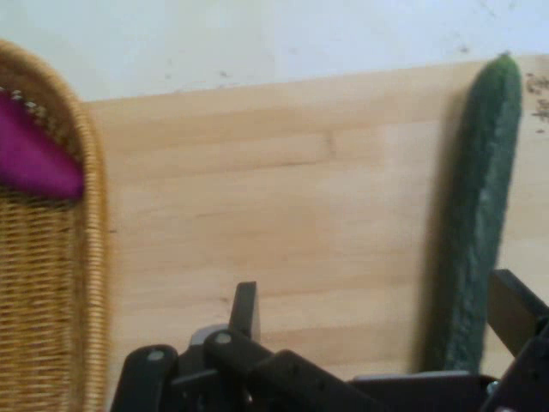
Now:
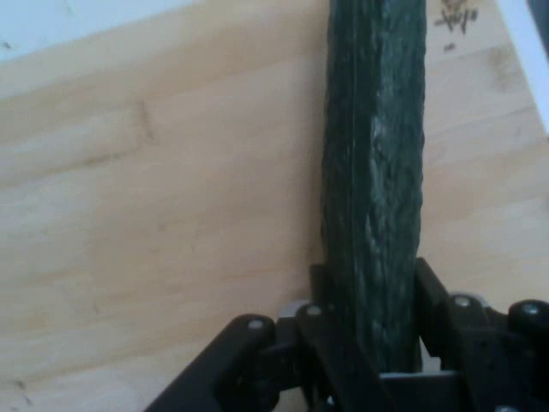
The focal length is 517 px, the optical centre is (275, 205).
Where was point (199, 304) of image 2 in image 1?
[354, 268]
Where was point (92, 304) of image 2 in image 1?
[282, 256]
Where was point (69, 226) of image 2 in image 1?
[271, 203]
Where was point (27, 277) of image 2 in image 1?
[238, 232]
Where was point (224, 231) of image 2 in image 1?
[376, 224]
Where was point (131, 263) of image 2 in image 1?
[311, 234]
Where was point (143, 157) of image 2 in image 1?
[325, 166]
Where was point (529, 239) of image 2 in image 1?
out of view
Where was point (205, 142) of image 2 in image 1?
[369, 163]
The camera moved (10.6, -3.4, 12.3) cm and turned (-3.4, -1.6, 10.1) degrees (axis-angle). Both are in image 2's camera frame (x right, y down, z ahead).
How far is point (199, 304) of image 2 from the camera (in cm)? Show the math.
Same point in image 1: (354, 268)
Lens distortion: small
With the camera's turn undone = (354, 268) rotated by (3.4, 1.6, -10.1) degrees = (376, 221)
Disparity in x = 376 - 199 = 177 px
Pixels from centre = 376 - 275 = 101 px
Depth = (focal length * move right - pixels from centre * move ahead) / disparity = (517 * 10.6 - 101 * 12.3) / 177 = (5480.2 - 1242.3) / 177 = 4237.9 / 177 = 23.9 cm
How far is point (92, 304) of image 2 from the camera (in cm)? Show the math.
Same point in image 1: (282, 256)
Lens distortion: small
With the camera's turn undone = (282, 256) rotated by (3.4, 1.6, -10.1) degrees = (302, 222)
Disparity in x = 302 - 92 = 210 px
Pixels from centre = 302 - 275 = 27 px
Depth = (focal length * move right - pixels from centre * move ahead) / disparity = (517 * 10.6 - 27 * 12.3) / 210 = (5480.2 - 332.1) / 210 = 5148.1 / 210 = 24.5 cm
